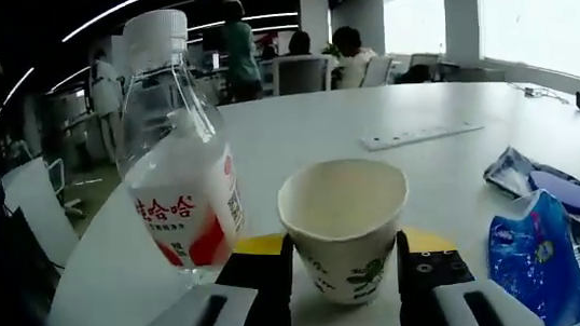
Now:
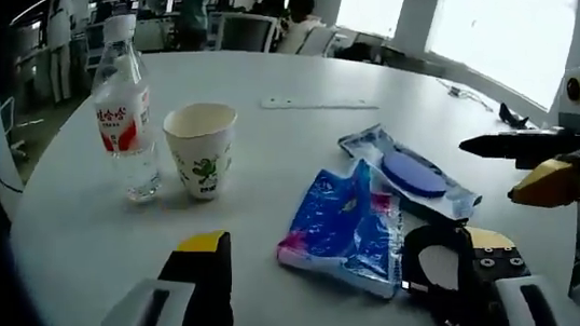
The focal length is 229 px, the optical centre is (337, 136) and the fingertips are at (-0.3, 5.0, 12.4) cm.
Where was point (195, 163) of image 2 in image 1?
[354, 271]
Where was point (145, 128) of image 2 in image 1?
[239, 223]
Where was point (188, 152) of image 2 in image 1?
[341, 260]
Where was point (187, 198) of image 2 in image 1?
[324, 306]
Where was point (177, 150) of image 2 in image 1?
[313, 256]
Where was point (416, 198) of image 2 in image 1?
out of view
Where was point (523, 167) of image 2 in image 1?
out of view
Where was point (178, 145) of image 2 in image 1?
[321, 251]
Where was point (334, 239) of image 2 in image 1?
[546, 305]
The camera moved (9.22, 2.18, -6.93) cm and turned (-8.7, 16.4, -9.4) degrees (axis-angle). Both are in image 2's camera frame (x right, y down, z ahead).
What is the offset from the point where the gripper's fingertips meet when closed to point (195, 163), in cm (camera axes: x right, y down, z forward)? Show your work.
Match in image 1: (354, 271)
Lens distortion: too large to triangulate
Estimated depth ~ 16.8 cm
Right of the camera ~ -12.1 cm
Down from the camera ~ 2.3 cm
From the fingertips = (right, down, depth) - fingertips = (-12.1, 2.3, 16.8) - (-0.3, 5.0, 12.4) = (-11.8, -2.7, 4.4) cm
Between the fingers? no
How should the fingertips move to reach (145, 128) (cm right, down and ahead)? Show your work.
Match in image 1: (239, 223)
Lens distortion: too large to triangulate
Estimated depth ~ 14.6 cm
Right of the camera ~ -16.7 cm
Down from the camera ~ -0.7 cm
From the fingertips = (right, down, depth) - fingertips = (-16.7, -0.7, 14.6) - (-0.3, 5.0, 12.4) = (-16.4, -5.7, 2.2) cm
Between the fingers? no
